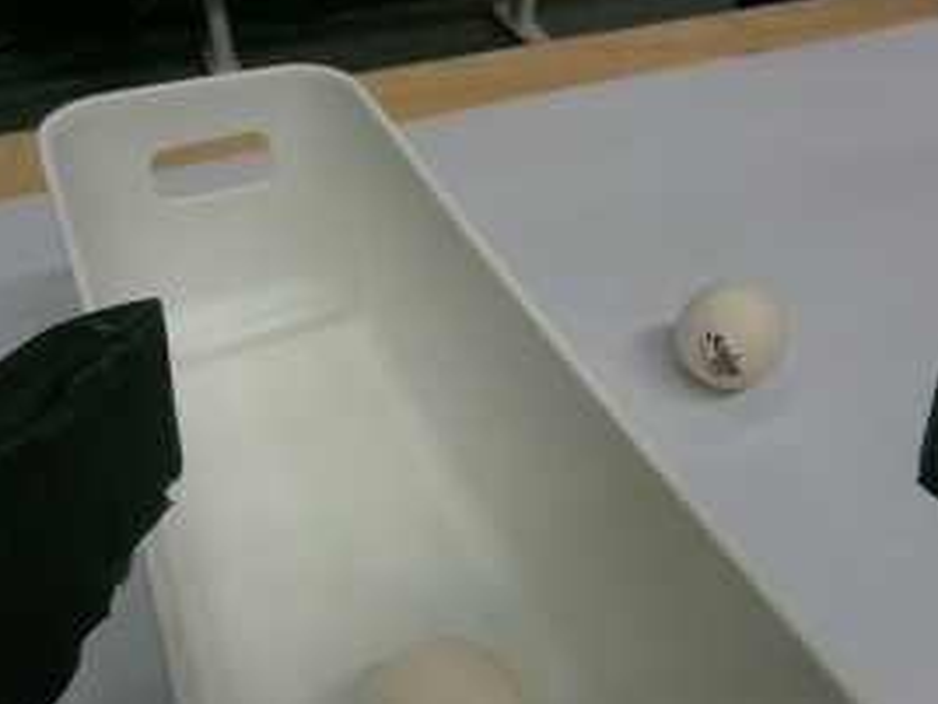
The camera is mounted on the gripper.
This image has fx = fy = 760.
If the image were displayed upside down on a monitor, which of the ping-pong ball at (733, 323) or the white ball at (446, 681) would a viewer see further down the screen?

the ping-pong ball

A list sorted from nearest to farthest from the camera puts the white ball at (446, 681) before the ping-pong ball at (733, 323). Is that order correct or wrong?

correct

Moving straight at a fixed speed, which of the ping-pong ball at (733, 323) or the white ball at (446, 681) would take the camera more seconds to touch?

the ping-pong ball

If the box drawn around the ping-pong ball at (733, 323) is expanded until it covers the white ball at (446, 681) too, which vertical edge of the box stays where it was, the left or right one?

right

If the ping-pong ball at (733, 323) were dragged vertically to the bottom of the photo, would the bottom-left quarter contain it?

no

